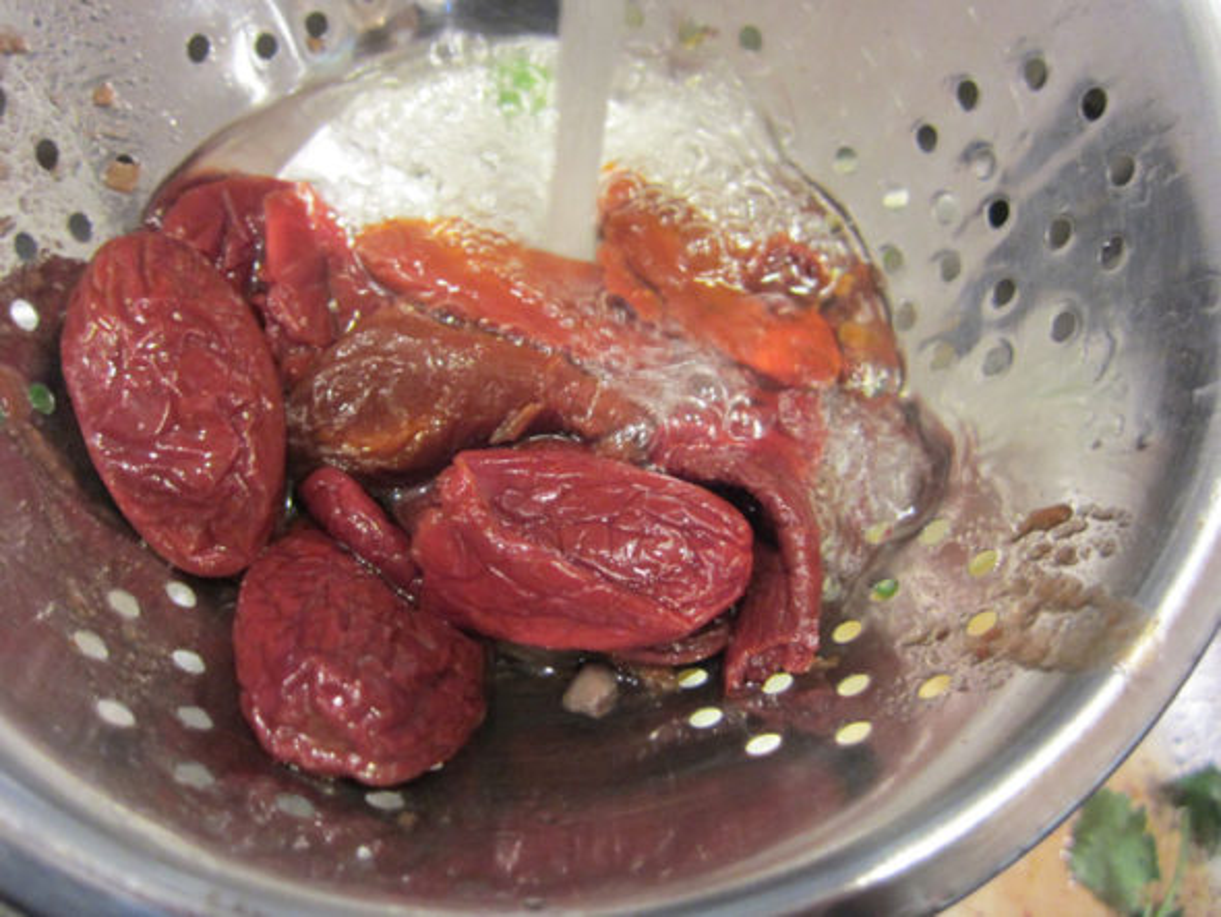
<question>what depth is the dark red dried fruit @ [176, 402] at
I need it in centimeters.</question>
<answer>Approx. 14.3 cm.</answer>
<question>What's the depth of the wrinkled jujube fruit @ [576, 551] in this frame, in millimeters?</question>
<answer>Approx. 144 mm.</answer>
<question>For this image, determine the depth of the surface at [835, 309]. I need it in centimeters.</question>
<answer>Approx. 17.9 cm.</answer>
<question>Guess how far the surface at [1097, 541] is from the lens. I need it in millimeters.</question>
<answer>Approx. 133 mm.</answer>
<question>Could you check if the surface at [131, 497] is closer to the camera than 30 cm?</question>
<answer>Yes.</answer>
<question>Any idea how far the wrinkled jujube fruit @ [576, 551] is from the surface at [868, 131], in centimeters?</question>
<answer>Approx. 7.0 cm.</answer>
